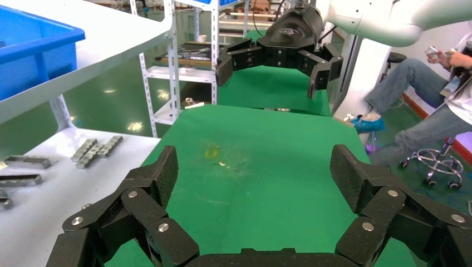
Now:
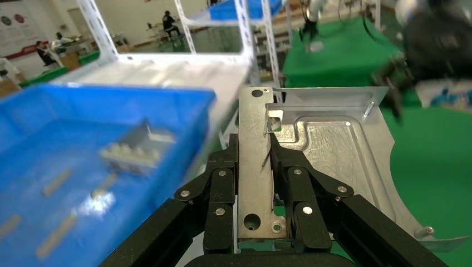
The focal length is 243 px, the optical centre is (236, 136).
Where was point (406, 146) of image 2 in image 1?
[253, 134]
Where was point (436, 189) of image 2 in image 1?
[259, 169]
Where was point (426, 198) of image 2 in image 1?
[249, 175]
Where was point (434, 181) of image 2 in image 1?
[260, 162]
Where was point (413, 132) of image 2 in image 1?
[263, 124]
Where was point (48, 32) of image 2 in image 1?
out of view
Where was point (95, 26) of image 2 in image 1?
out of view
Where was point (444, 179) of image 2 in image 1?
[268, 162]
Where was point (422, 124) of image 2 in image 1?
[272, 119]
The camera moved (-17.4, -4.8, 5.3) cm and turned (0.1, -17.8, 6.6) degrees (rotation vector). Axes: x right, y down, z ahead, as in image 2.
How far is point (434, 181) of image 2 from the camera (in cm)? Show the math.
Same point in image 1: (260, 162)
Lens distortion: small
With the camera's turn undone = (260, 162) rotated by (-0.1, 17.8, -6.6) degrees = (344, 157)
Disparity in x = 344 - 434 = -90 px
Pixels from centre = 344 - 236 = 108 px
Depth = (focal length × move right - pixels from centre × move ahead) / disparity = (243 × (-17.4) - 108 × 5.3) / (-90) = (-4228.2 - 572.4) / (-90) = -4800.6 / (-90) = 53.3 cm
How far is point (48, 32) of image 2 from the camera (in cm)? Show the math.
Same point in image 1: out of view, so can't triangulate
Depth by eye ≈ 471.3 cm
